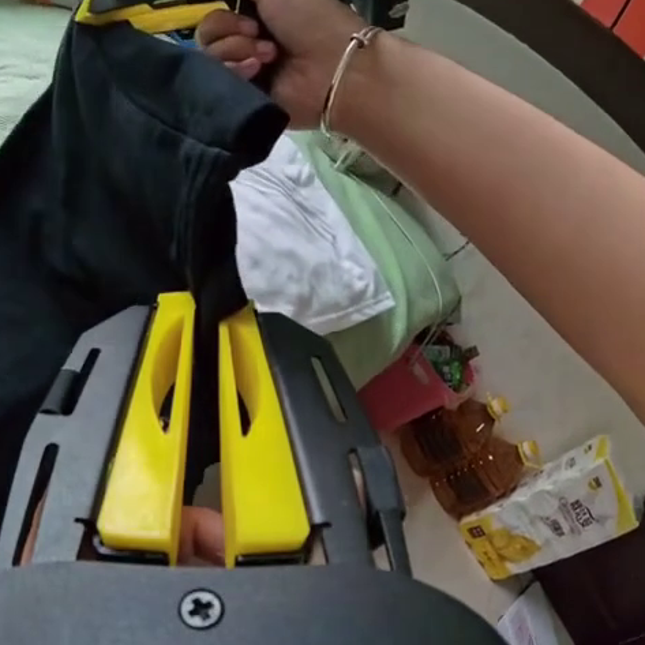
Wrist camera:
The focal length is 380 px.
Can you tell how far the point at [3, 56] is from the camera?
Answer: Its depth is about 0.62 meters.
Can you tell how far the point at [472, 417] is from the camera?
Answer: Its depth is about 1.45 meters.
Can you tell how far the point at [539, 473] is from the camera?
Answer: Its depth is about 1.40 meters.
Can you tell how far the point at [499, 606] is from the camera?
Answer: Its depth is about 1.43 meters.
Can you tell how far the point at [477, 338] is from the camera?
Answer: Its depth is about 1.50 meters.
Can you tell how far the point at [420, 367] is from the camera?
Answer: Its depth is about 1.34 meters.
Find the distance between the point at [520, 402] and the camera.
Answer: Around 1.47 meters.
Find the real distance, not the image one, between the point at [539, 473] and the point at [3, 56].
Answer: I'd say 2.30 meters.
